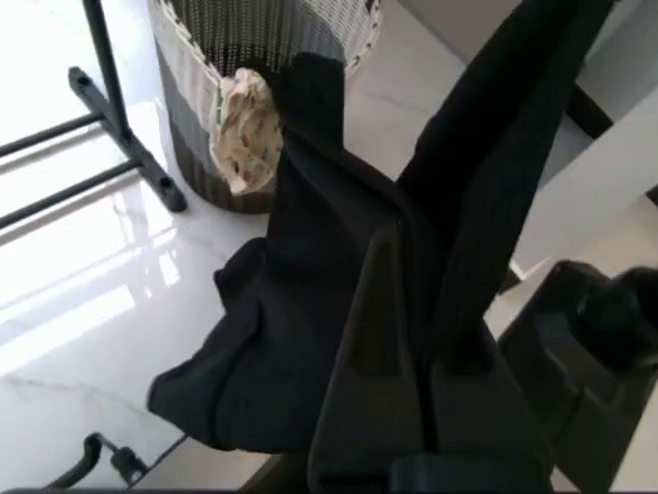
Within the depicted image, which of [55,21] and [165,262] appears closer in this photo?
[165,262]

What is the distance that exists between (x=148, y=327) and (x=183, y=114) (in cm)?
38.9

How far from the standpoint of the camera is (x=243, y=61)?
3.496ft

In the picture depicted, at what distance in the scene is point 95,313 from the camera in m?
0.841

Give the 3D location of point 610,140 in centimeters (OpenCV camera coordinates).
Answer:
(48.7, -18.4, 74.0)

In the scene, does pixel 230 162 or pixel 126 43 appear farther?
pixel 126 43

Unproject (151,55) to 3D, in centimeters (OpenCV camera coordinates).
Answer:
(-43.6, -47.2, 114.2)

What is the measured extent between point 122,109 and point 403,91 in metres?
0.786

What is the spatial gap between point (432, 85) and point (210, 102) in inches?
37.96

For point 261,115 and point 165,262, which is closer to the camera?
point 261,115

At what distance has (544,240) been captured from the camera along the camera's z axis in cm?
94.0

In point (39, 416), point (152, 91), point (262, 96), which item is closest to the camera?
point (262, 96)

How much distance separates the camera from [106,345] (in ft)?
2.694

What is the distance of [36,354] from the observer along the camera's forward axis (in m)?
0.789

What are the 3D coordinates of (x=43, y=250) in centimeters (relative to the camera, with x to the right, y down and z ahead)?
(-52.8, 0.7, 86.9)

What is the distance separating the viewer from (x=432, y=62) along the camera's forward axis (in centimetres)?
144.2

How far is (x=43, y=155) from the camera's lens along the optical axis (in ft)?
3.123

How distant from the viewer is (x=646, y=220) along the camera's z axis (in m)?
1.380

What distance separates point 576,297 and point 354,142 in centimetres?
84.2

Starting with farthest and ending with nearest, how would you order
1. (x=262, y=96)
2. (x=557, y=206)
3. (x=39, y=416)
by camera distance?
1. (x=557, y=206)
2. (x=39, y=416)
3. (x=262, y=96)

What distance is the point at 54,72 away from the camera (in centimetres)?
104.9

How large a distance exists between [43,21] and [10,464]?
962 mm

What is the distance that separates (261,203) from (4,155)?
0.495 meters
